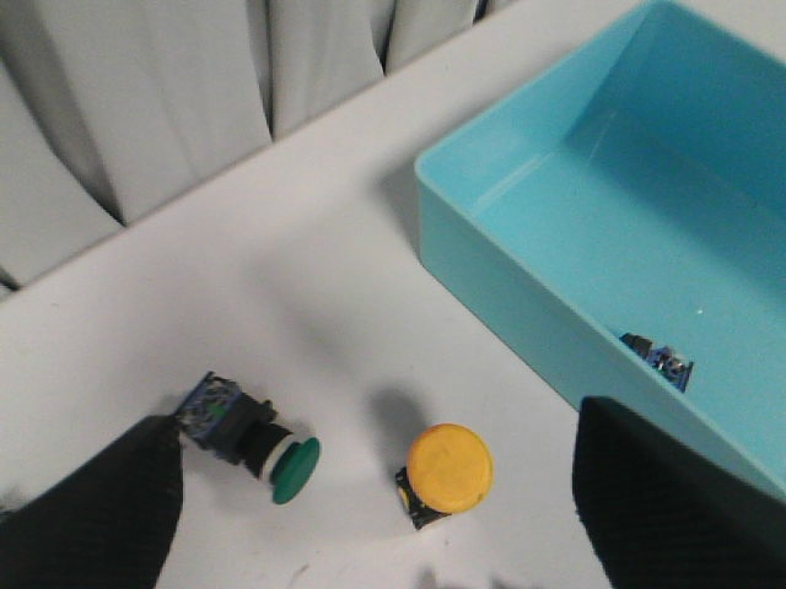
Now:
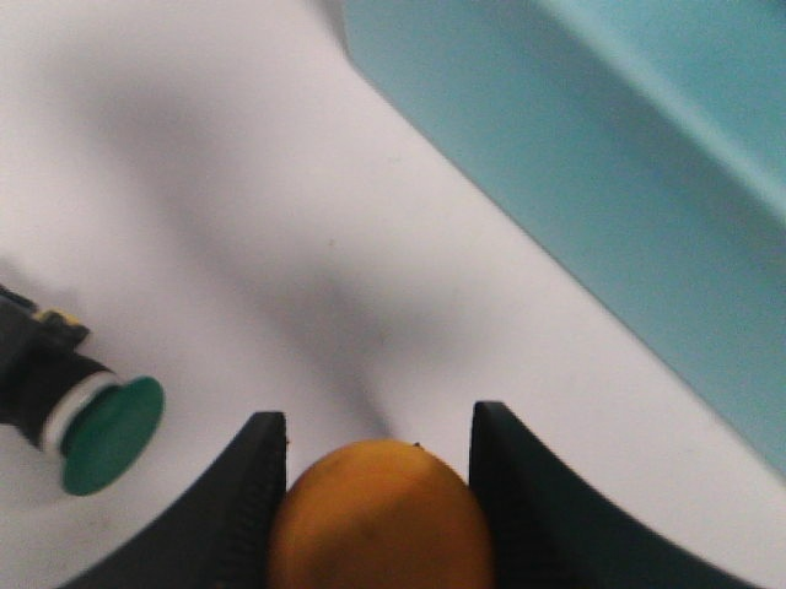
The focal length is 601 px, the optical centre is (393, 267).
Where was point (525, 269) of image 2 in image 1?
[523, 368]
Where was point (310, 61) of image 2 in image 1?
[394, 244]
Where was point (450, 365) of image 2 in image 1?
[478, 424]
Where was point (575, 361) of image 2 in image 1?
[555, 424]
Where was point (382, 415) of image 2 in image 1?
hidden
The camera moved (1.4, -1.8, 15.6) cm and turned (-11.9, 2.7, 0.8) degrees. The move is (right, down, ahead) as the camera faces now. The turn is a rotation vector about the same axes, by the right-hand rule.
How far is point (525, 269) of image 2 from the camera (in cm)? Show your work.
Match in image 1: (523, 368)
Lens distortion: small
With the camera's turn undone = (523, 368) rotated by (11.9, -2.7, -0.8) degrees = (493, 240)
Disparity in x = 493 - 525 = -32 px
Pixels from centre = 493 - 393 = 100 px
Depth = (focal length * move right - pixels from centre * move ahead) / disparity = (601 * 1.4 - 100 * 15.6) / (-32) = (841.4 - 1560) / (-32) = -718.6 / (-32) = 22.5 cm
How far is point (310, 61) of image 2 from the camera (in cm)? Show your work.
Match in image 1: (394, 244)
Lens distortion: small
With the camera's turn undone = (394, 244) rotated by (11.9, -2.7, -0.8) degrees = (364, 116)
Disparity in y = 116 - 61 = 55 px
Pixels from centre = 116 - 267 = -151 px
Depth = (focal length * move down - pixels from centre * move ahead) / disparity = (601 * (-1.8) - (-151) * 15.6) / 55 = (-1081.8 - (-2355.6)) / 55 = 1273.8 / 55 = 23.2 cm
